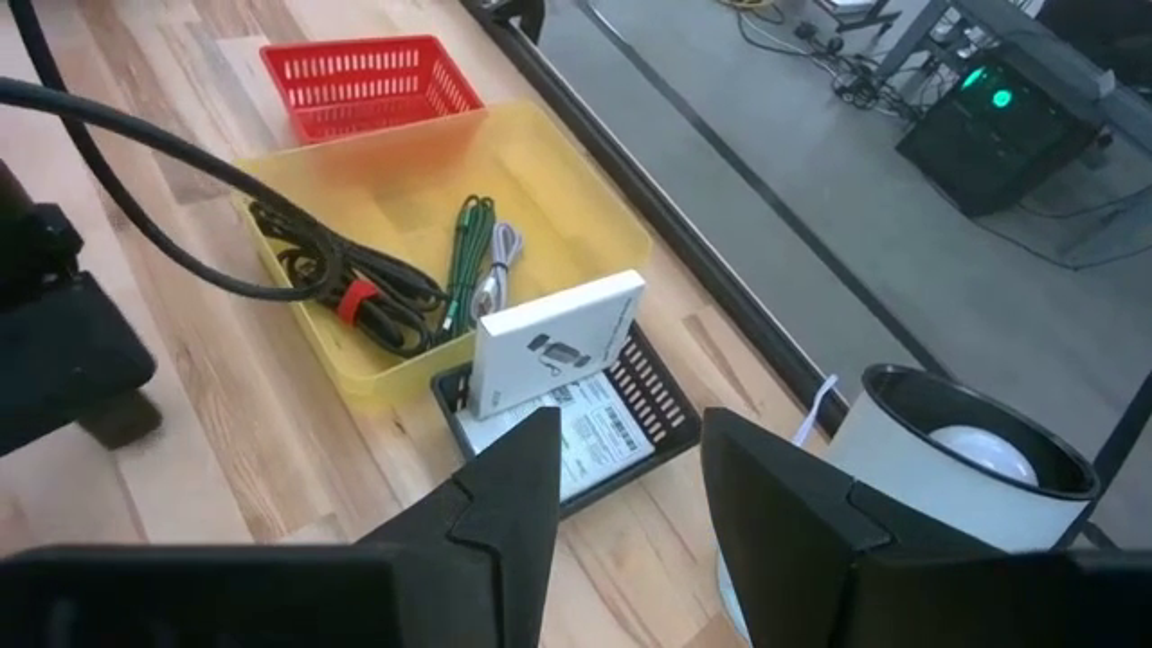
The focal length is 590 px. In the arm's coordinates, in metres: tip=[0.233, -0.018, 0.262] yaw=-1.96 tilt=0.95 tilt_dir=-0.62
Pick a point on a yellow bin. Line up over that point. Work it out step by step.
Yellow bin: pixel (382, 182)
Where the gripper would land: (451, 605)
Offset right in the picture ≈ -0.093 m
Offset up in the picture ≈ 0.316 m
Picture right, in the arm's axes = (cos(yaw), sin(yaw)) = (cos(-1.96), sin(-1.96)) = (-0.379, -0.925)
Picture up, in the arm's axes = (-sin(yaw), cos(yaw)) = (0.925, -0.379)
Move = offset right × picture right + offset up × picture up = -0.093 × (-0.379, -0.925) + 0.316 × (0.925, -0.379) = (0.328, -0.034) m
New position = tip + move = (0.233, -0.018) + (0.328, -0.034) = (0.561, -0.052) m
Distance to move = √(0.328² + (-0.034)²) = 0.330 m
Lined up to begin with (within 0.02 m)? 0.330 ≥ 0.02, so no
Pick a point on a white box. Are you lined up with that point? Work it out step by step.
White box: pixel (549, 341)
Where the gripper would land: (451, 605)
Offset right in the picture ≈ 0.036 m
Offset up in the picture ≈ 0.144 m
Picture right, in the arm's axes = (cos(yaw), sin(yaw)) = (cos(-1.96), sin(-1.96)) = (-0.379, -0.925)
Picture up, in the arm's axes = (-sin(yaw), cos(yaw)) = (0.925, -0.379)
Move = offset right × picture right + offset up × picture up = 0.036 × (-0.379, -0.925) + 0.144 × (0.925, -0.379) = (0.120, -0.088) m
New position = tip + move = (0.233, -0.018) + (0.120, -0.088) = (0.353, -0.106) m
Distance to move = √(0.120² + (-0.088)²) = 0.149 m
Lined up (within 0.02 m)? 0.149 ≥ 0.02, so no
